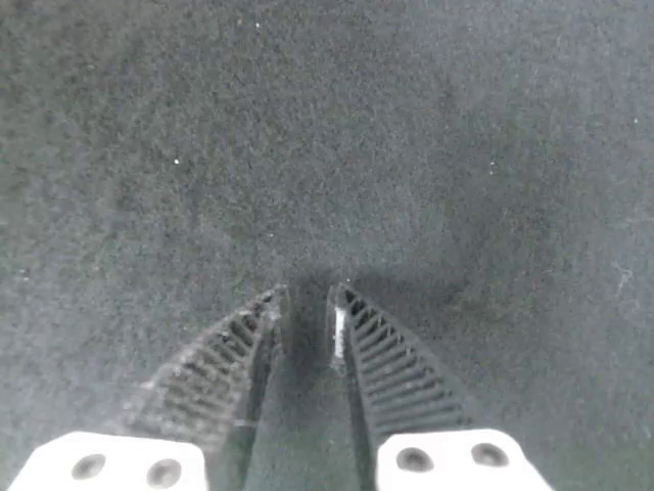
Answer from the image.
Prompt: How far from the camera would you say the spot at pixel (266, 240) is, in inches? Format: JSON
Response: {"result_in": 5.5}

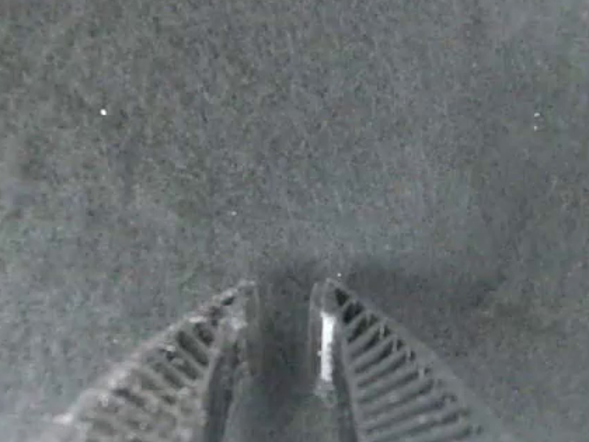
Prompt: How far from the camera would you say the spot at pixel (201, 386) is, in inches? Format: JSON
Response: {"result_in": 3.8}

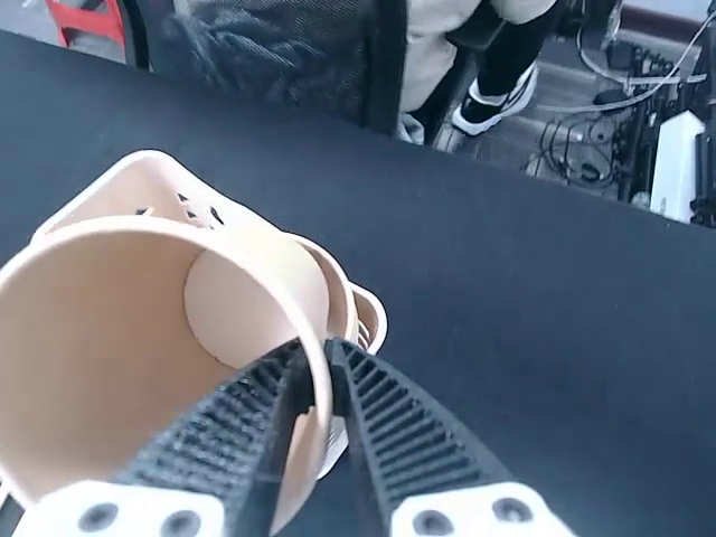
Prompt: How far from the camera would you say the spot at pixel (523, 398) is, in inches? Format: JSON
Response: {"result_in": 13.4}

